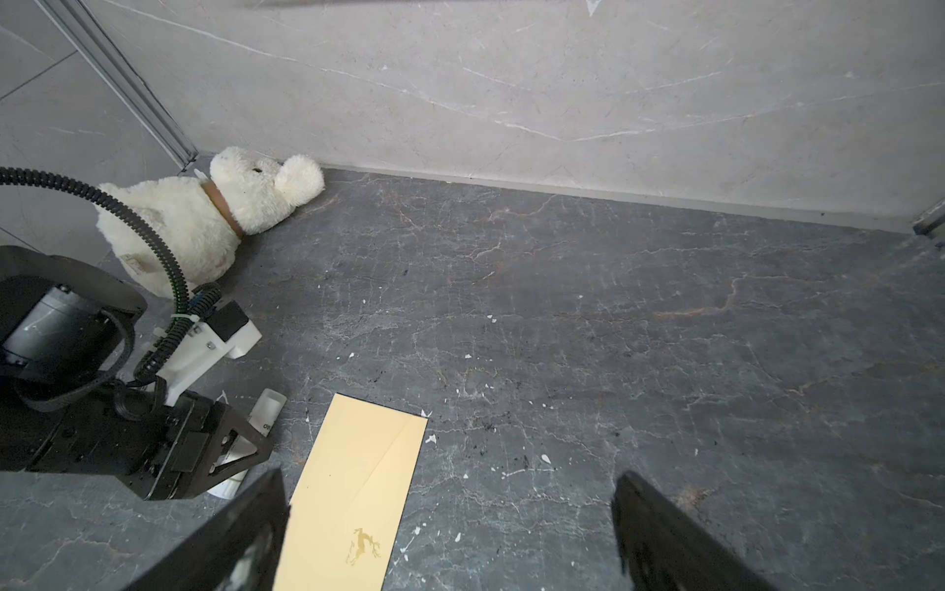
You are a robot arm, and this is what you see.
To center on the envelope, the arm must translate left.
